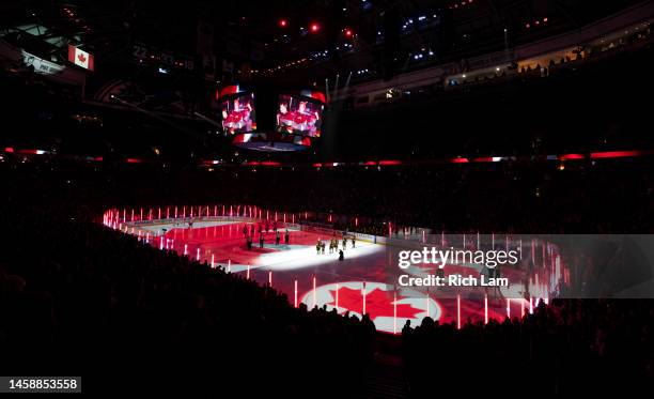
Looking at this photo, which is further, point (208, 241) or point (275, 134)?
point (208, 241)

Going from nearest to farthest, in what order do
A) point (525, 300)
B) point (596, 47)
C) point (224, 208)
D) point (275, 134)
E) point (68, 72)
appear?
point (525, 300) < point (275, 134) < point (596, 47) < point (68, 72) < point (224, 208)

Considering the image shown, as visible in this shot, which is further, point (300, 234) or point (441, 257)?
point (300, 234)

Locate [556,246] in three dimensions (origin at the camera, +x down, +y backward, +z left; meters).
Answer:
(2.03, -14.91, -9.91)

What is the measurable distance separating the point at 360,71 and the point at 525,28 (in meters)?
15.1

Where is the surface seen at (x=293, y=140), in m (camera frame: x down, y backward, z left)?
(-3.00, -17.62, 1.72)

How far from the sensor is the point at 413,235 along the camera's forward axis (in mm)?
23547

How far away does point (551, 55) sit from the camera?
24406 millimetres

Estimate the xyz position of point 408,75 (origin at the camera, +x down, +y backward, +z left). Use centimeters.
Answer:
(-1190, -3309, -785)

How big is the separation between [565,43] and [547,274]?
1772 centimetres

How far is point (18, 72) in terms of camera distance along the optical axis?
24625 mm

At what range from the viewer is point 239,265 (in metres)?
17.9

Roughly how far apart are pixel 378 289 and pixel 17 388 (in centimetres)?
1290

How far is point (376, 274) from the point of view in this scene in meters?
17.0

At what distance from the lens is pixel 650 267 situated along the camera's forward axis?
9.89 metres

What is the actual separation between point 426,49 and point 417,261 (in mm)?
19668

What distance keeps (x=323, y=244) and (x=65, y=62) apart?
2472 centimetres

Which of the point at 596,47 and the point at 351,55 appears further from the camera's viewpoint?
the point at 351,55

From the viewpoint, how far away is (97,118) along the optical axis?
3656cm

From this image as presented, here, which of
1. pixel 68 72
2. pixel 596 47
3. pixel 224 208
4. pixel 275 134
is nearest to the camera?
pixel 275 134

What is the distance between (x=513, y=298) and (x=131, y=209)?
3298 cm

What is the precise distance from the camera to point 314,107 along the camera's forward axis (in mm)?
17500

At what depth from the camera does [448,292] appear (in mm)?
14125
